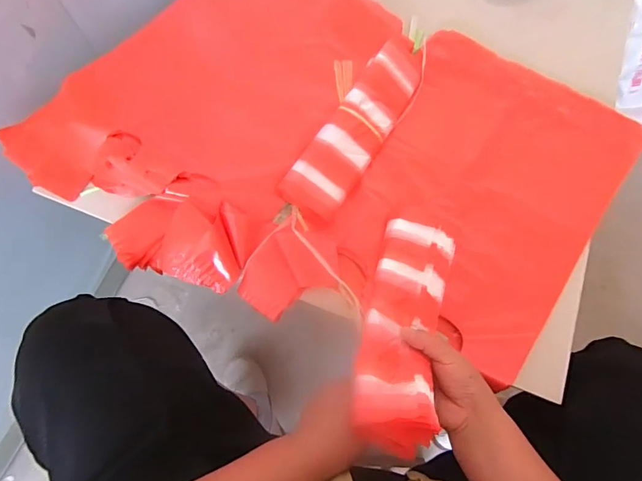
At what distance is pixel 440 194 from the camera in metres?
0.601

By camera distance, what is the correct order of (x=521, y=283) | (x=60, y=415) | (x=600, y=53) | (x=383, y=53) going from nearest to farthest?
(x=60, y=415)
(x=521, y=283)
(x=383, y=53)
(x=600, y=53)

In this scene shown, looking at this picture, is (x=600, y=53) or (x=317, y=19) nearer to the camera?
(x=317, y=19)

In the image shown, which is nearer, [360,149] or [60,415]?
[60,415]

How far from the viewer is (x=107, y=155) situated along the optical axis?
1.866 ft

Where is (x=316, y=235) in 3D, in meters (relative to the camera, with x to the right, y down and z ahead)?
(-0.006, -0.007, 0.552)

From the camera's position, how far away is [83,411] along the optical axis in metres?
0.448

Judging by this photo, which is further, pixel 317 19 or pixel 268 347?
pixel 268 347

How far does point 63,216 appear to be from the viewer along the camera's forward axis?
0.809m

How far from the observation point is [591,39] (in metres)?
0.733

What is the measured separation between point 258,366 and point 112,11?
76.5cm

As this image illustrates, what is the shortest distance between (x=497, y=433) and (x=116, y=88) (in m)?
0.668

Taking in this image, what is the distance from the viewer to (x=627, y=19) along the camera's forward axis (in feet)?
2.297

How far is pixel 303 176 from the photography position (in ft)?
1.815

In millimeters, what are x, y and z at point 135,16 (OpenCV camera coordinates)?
(-365, -441, 795)

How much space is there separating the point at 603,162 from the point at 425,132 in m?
0.254

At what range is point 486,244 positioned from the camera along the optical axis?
576mm

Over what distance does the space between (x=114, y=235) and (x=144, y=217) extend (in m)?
0.051

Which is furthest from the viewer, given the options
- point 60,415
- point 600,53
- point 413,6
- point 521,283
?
point 413,6

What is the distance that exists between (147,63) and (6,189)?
339 mm

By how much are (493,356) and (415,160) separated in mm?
297

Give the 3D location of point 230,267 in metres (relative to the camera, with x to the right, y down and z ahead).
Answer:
(-0.121, 0.037, 0.538)

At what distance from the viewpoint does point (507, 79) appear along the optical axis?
65.3cm
